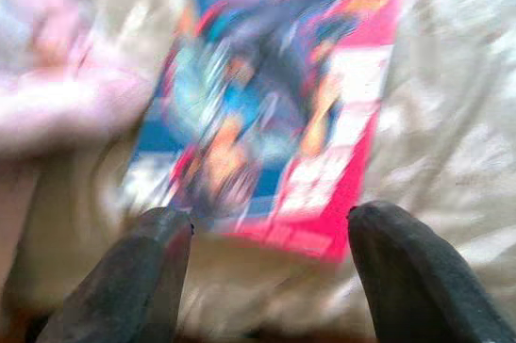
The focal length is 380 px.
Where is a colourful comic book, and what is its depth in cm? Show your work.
Location: (260, 122)
Opposite edges: (161, 73), (375, 126)
Size in the image = √((375 − 161)² + (126 − 73)²) = 220 px
Real size ≈ 14.8 cm
Distance from the camera = focal length × real size / size in the image = 380 × 14.8 / 220 = 25.6 cm
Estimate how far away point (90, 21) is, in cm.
24.1
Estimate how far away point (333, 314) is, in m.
0.267
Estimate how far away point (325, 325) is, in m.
0.271
